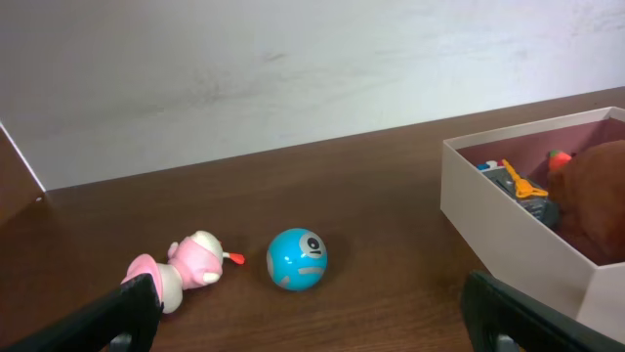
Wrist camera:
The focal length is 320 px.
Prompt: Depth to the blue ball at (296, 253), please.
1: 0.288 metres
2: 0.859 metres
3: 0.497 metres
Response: 1: 0.288 metres

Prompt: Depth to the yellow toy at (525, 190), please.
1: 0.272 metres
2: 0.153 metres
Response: 1: 0.272 metres

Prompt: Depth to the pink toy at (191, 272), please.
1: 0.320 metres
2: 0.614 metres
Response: 1: 0.320 metres

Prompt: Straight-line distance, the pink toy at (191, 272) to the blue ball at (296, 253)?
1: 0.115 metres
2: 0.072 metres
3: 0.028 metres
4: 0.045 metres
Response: 1: 0.115 metres

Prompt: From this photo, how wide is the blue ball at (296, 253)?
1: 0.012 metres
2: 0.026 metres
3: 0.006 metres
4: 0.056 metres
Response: 4: 0.056 metres

